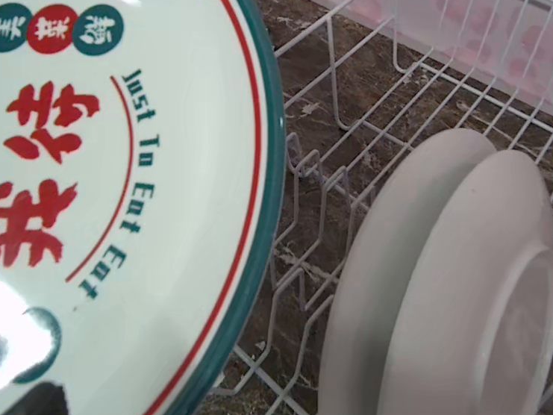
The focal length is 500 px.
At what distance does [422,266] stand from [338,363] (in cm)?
5.3

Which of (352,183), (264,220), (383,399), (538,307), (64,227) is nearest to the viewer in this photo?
(264,220)

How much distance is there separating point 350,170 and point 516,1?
0.25m

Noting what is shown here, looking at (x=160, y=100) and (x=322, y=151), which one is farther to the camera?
(x=322, y=151)

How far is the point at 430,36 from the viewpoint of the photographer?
59.0 centimetres

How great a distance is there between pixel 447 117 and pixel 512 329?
295 millimetres

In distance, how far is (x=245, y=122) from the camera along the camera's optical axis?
0.473 feet

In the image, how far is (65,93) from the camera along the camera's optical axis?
165 millimetres

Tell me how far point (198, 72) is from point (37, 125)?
5.5 cm

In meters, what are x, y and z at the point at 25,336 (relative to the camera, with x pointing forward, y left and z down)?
(0.153, 0.070, 0.032)

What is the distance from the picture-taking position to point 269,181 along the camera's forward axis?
13.6 cm

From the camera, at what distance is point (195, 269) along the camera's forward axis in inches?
5.57

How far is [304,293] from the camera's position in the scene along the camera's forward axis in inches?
16.09

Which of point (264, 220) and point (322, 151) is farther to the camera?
point (322, 151)

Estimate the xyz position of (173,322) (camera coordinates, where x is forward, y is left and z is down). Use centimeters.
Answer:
(14.0, 2.6, 2.7)

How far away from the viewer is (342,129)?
1.658 ft

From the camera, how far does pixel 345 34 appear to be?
1.958 ft

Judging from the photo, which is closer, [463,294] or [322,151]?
[463,294]

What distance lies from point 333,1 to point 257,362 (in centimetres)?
45.3

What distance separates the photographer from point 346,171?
0.46 m

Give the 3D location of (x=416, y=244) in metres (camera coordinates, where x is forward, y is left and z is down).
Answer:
(0.226, -0.063, 0.014)

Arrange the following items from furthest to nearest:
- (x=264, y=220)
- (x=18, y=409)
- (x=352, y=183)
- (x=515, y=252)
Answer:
(x=352, y=183) → (x=515, y=252) → (x=264, y=220) → (x=18, y=409)

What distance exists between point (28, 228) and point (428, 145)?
18.1 cm
